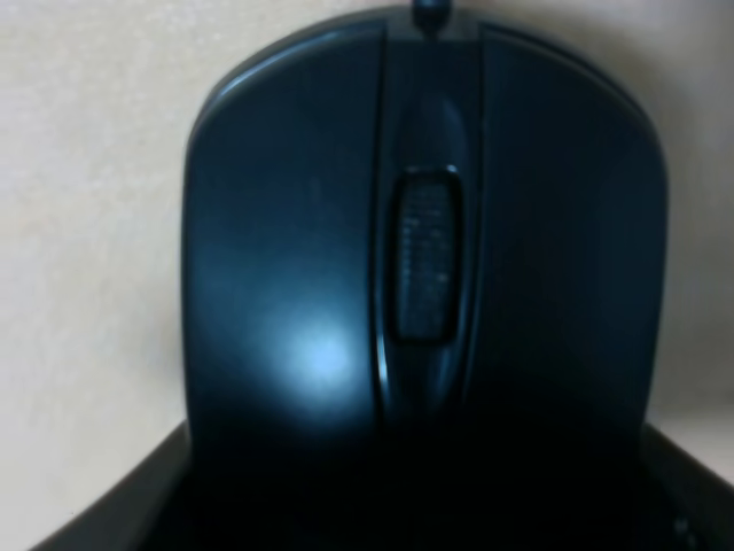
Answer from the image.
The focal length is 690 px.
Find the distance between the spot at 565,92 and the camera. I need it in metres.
0.084
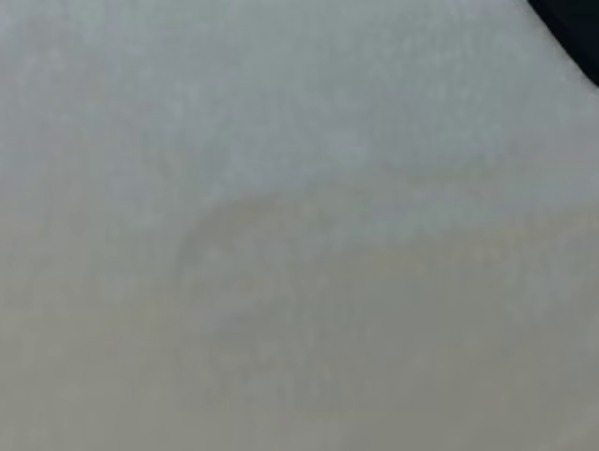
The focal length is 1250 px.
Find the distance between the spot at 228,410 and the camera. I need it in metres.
0.366
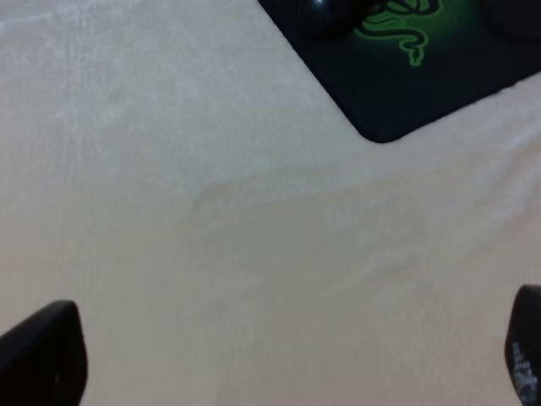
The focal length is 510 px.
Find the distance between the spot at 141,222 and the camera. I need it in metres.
0.385
